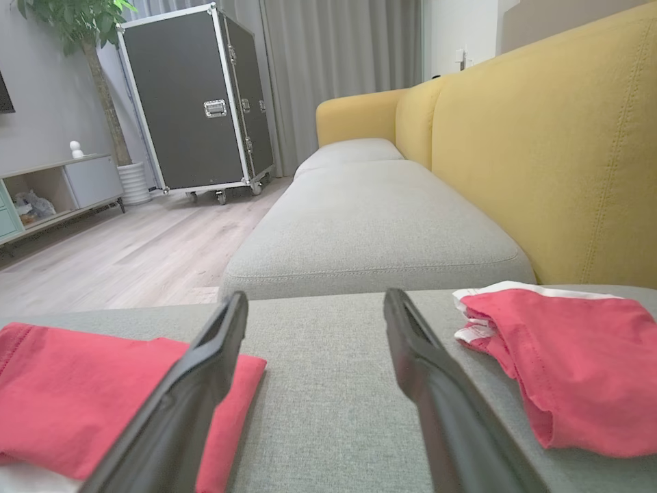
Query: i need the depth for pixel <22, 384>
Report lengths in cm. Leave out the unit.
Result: 22
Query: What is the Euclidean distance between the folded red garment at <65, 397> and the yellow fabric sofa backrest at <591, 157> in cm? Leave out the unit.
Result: 64
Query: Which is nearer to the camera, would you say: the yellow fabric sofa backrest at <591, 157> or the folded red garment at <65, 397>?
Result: folded red garment
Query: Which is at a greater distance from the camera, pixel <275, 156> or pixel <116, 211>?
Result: pixel <275, 156>
